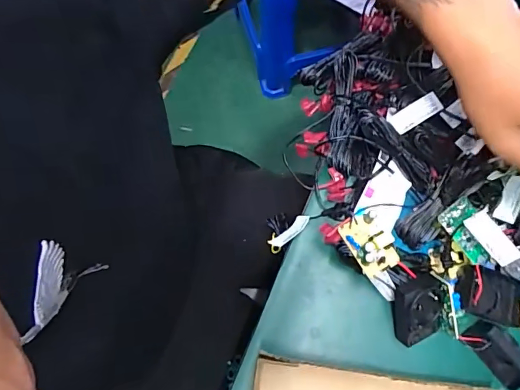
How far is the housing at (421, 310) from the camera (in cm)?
36.7
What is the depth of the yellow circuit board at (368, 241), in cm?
36.5
